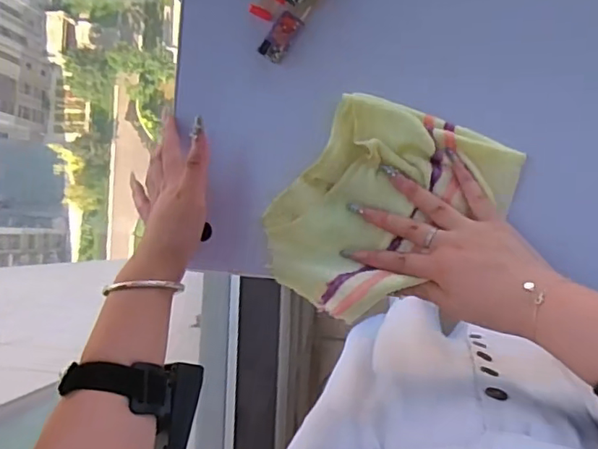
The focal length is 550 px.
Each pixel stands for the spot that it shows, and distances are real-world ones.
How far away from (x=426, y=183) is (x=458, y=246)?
0.067 metres

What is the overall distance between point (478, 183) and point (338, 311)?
6.41 inches

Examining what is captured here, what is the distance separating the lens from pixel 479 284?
425 millimetres

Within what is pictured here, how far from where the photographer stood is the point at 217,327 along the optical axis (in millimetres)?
1125

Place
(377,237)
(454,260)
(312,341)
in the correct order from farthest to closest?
(312,341)
(377,237)
(454,260)

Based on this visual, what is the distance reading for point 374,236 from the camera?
1.610ft

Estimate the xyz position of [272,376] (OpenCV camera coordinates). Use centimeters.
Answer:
(-5.4, 31.7, 114.7)

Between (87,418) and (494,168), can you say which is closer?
(87,418)

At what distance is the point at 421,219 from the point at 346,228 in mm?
68

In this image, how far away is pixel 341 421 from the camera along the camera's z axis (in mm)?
453

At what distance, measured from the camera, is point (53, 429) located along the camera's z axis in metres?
0.374

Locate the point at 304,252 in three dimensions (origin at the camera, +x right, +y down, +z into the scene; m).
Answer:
(0.005, 0.025, 0.501)

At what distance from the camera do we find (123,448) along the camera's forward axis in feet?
1.226

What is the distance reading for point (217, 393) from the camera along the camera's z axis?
111.4cm

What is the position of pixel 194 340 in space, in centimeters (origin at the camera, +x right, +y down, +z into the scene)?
(-21.8, 24.4, 116.6)

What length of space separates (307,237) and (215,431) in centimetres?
74.9

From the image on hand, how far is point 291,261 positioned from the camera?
19.84 inches

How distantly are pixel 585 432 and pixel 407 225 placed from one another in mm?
204

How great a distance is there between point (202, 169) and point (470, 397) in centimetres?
28.2

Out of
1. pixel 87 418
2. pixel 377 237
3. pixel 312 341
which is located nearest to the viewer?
pixel 87 418

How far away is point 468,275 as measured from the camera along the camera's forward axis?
430mm

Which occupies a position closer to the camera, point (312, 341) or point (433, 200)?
point (433, 200)

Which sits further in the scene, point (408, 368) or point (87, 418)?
point (408, 368)
